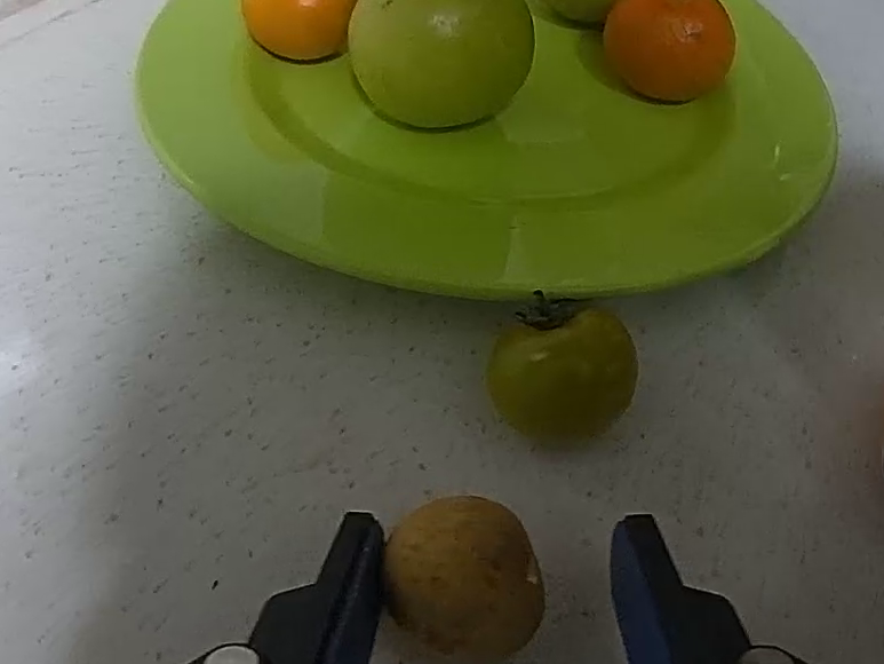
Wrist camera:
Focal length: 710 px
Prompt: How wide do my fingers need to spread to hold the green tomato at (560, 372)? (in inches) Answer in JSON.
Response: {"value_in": 1}

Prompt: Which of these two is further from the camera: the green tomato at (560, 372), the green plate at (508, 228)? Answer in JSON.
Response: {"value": "green plate"}

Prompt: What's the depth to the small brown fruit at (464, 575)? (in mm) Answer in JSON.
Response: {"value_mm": 106}

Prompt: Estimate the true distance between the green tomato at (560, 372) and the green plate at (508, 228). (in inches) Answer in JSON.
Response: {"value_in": 2}

